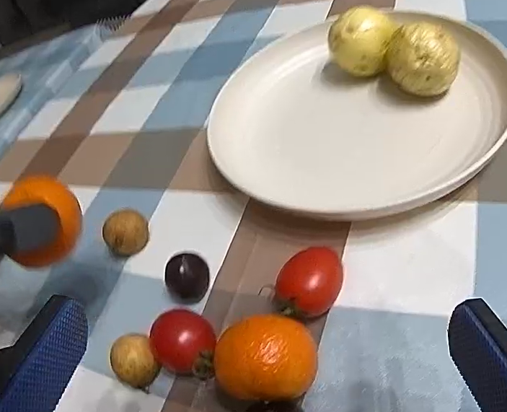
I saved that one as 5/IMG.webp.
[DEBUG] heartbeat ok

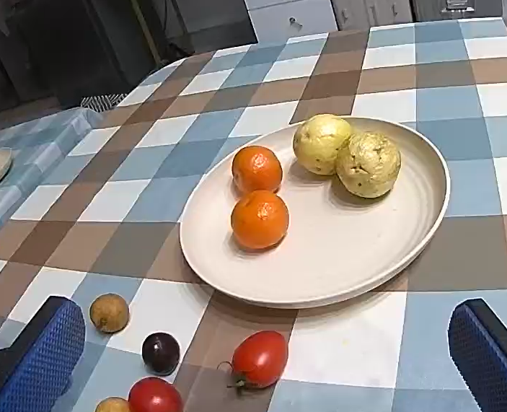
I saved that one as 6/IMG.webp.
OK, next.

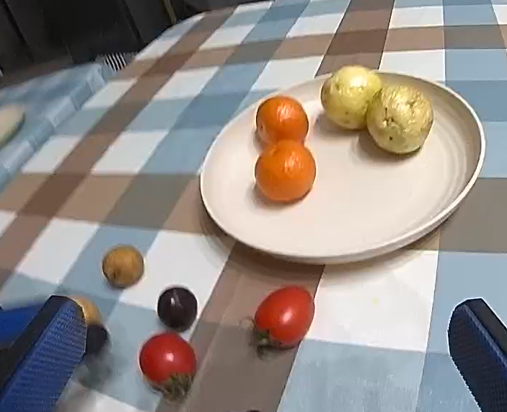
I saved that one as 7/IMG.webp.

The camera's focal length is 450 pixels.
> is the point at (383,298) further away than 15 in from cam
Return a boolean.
False
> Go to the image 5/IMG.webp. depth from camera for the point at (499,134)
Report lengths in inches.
About 8.3 in
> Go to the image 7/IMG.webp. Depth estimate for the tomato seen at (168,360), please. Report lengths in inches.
About 8.4 in
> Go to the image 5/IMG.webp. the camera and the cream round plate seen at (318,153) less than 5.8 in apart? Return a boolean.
False
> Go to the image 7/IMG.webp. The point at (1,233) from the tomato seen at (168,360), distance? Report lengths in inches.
About 11.4 in
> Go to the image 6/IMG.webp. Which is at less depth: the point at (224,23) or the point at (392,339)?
The point at (392,339)
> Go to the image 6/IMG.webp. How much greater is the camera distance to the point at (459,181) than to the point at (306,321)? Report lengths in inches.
About 1.9 in
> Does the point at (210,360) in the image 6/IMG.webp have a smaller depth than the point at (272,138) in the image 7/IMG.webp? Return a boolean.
True
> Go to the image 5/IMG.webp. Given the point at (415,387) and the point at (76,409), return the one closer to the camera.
The point at (415,387)
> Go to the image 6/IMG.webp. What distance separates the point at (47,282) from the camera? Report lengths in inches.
About 14.7 in
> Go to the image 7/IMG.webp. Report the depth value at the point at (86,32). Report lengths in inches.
About 83.3 in
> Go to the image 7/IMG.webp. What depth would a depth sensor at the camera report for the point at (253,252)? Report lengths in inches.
About 11.3 in
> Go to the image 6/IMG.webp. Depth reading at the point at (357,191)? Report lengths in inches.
About 12.2 in
